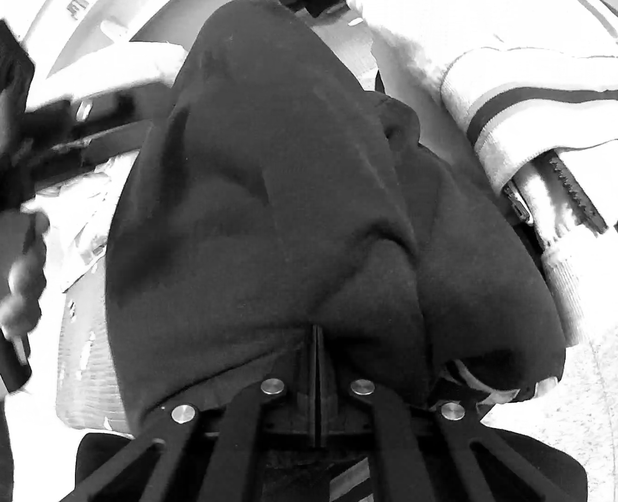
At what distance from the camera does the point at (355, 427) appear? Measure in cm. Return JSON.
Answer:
{"answer_cm": 6.8}
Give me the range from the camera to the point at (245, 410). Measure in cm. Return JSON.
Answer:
{"answer_cm": 7.0}
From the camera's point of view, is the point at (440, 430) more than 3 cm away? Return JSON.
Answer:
{"answer": true}
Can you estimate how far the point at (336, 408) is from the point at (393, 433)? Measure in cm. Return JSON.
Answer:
{"answer_cm": 2.1}
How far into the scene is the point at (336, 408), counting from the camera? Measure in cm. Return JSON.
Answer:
{"answer_cm": 7.5}
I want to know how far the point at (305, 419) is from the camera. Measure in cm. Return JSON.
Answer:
{"answer_cm": 7.2}
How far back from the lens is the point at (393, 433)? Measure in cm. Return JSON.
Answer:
{"answer_cm": 5.9}
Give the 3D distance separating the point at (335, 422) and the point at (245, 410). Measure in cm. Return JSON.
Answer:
{"answer_cm": 2.6}
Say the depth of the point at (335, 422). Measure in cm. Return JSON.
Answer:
{"answer_cm": 7.0}
